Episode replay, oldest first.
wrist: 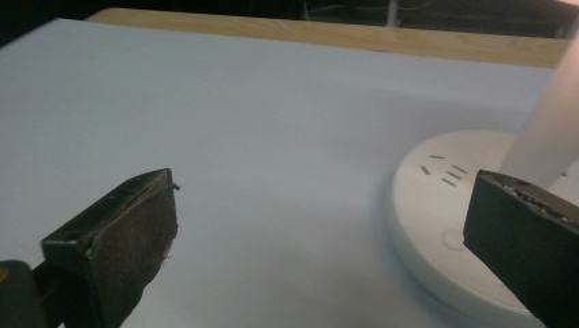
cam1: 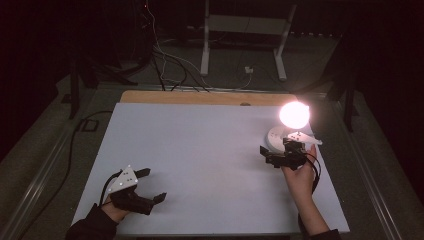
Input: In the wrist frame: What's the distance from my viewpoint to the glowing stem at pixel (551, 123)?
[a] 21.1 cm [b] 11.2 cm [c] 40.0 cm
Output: [b]
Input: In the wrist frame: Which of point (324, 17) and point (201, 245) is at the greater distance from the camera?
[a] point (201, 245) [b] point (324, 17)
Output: [b]
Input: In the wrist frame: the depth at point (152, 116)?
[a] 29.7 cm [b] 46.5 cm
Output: [a]
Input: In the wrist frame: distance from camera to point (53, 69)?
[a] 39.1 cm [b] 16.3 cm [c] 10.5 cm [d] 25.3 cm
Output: [a]
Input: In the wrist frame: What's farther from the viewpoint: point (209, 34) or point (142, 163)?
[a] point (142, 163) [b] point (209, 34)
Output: [b]
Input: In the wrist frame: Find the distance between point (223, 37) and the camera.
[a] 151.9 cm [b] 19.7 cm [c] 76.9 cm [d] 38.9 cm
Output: [d]
